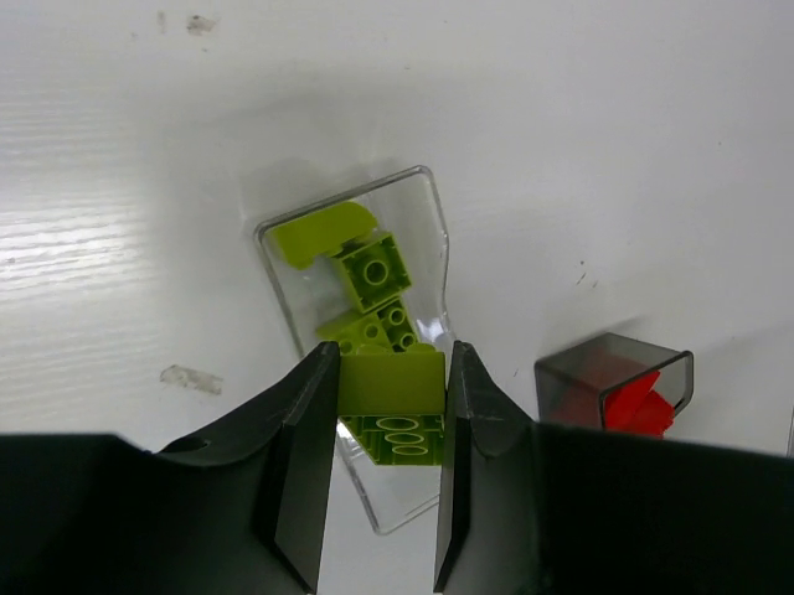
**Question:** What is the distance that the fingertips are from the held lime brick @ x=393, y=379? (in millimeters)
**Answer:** 12 mm

